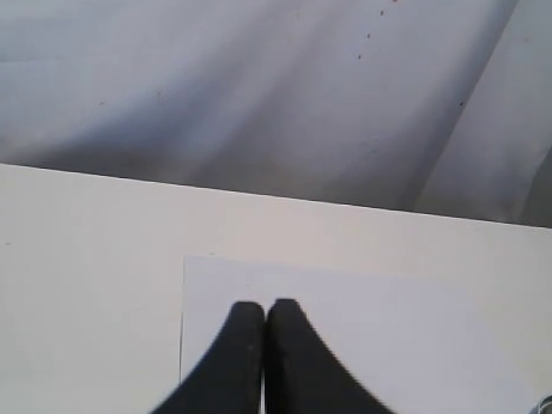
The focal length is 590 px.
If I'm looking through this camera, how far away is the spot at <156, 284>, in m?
Looks like 0.569 m.
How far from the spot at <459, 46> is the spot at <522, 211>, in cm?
Roughly 29.3 cm.
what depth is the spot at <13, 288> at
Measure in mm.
525 mm or so.
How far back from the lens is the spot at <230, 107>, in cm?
The depth is 89.7 cm.
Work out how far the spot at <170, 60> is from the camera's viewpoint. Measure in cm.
I'd estimate 84.3 cm.
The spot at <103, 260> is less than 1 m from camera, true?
yes
